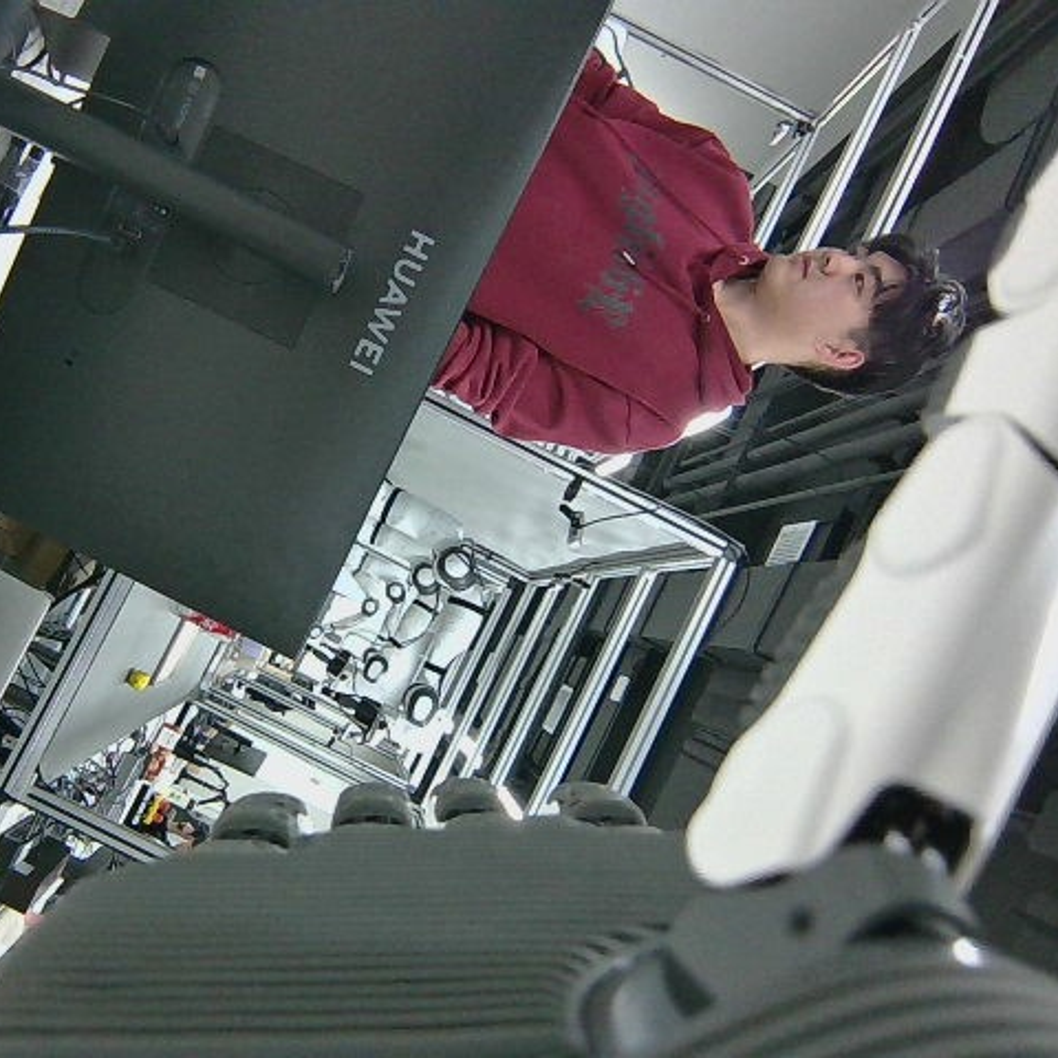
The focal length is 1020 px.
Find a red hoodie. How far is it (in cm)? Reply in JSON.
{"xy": [591, 342], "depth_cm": 147.8}
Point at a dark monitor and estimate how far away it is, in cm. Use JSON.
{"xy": [181, 408], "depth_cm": 74.8}
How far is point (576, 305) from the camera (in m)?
1.453
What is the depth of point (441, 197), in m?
0.723
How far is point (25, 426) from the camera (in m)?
0.766
